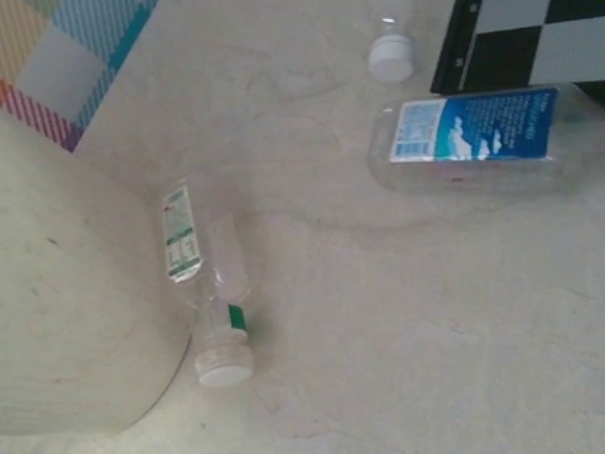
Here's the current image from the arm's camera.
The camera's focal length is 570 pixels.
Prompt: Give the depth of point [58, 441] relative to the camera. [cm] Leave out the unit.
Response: 50.1

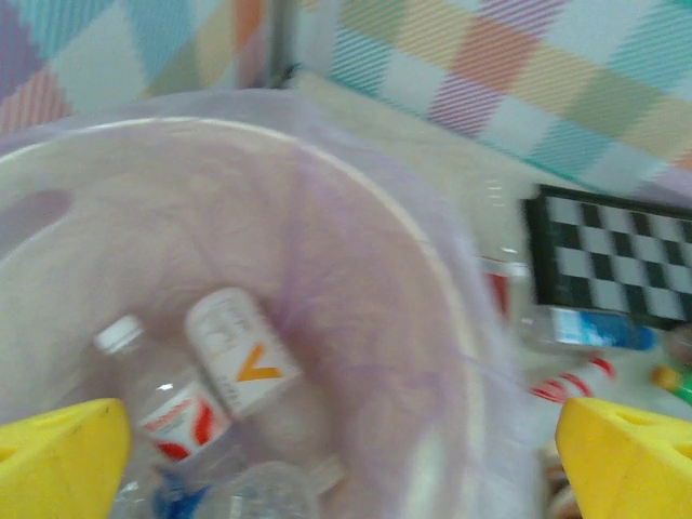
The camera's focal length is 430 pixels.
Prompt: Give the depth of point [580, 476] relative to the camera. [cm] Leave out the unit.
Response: 8.6

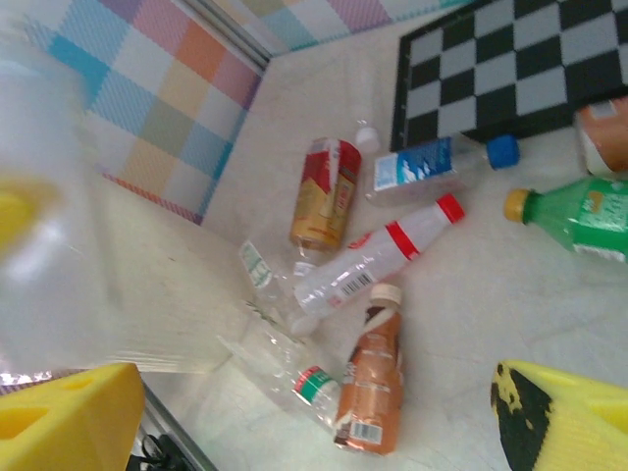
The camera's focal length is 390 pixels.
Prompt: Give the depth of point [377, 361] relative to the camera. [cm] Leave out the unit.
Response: 36.6

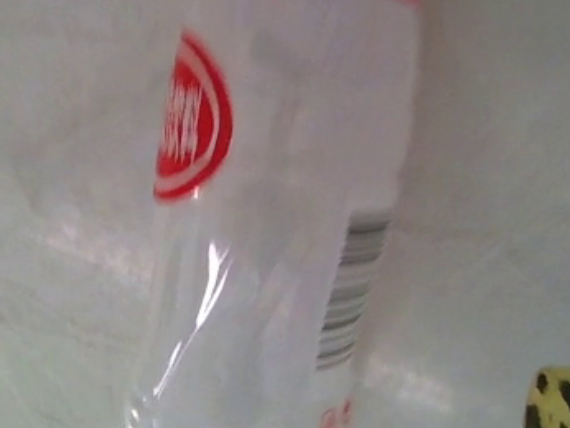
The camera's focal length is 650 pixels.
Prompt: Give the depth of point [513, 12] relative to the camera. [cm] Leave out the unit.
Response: 15.5

